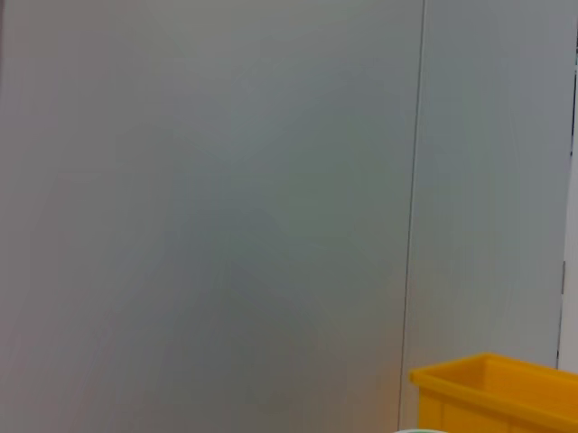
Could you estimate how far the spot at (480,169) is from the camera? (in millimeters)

680mm

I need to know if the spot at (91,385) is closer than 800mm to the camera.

yep

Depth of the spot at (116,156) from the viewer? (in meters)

0.367m

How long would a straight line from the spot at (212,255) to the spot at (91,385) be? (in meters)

0.122m

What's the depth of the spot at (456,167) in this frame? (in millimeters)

643mm

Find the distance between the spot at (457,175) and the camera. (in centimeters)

64.5cm

